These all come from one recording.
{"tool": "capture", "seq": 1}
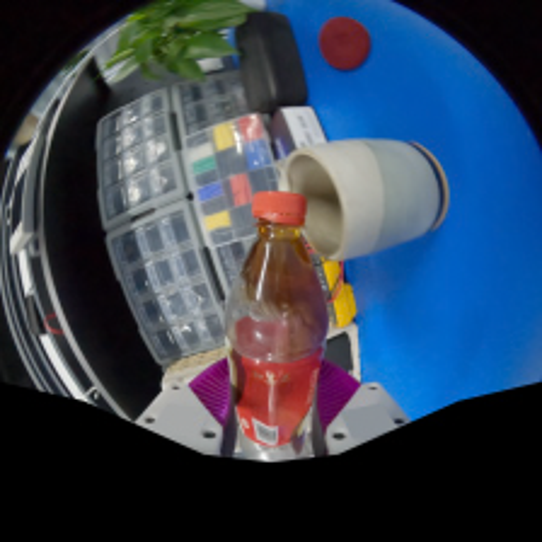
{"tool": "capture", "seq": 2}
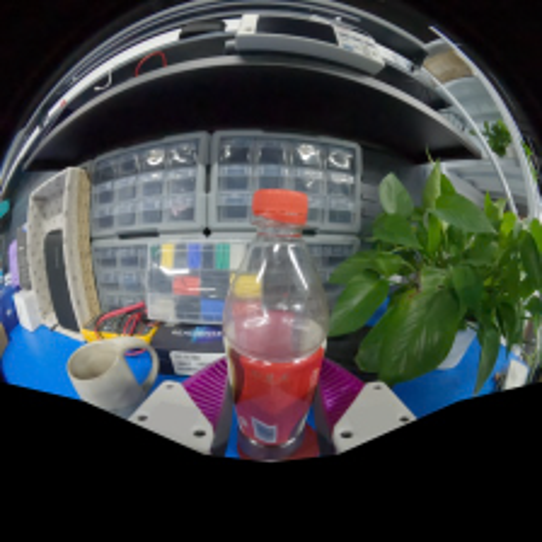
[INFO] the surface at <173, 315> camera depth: 31.1cm
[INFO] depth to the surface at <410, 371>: 13.3cm
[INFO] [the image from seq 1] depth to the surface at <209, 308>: 36.5cm
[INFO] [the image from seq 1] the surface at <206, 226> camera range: 30.8cm
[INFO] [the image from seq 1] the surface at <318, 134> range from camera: 22.7cm
